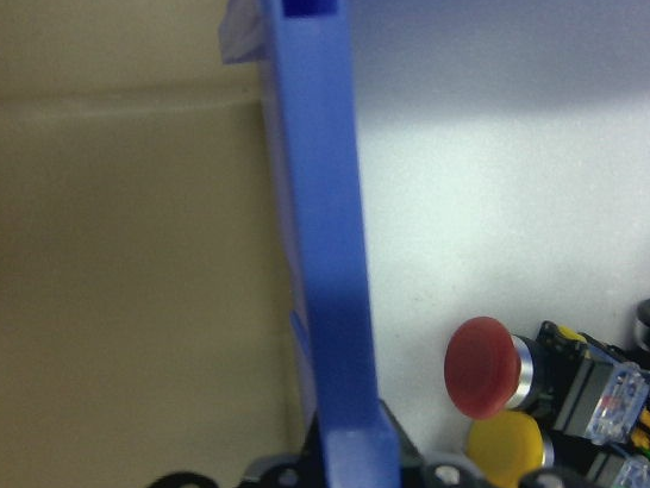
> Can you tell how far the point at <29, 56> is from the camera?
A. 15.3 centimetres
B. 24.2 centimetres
B.
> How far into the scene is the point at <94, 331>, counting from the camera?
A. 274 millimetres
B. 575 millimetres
A.
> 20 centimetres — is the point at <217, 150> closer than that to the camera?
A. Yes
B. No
B.
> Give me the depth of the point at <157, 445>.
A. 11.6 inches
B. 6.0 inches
A.
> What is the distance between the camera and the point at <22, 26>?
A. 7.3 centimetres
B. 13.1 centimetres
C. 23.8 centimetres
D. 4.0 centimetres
C.
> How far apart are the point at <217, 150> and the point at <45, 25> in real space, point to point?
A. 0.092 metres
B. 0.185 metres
A.
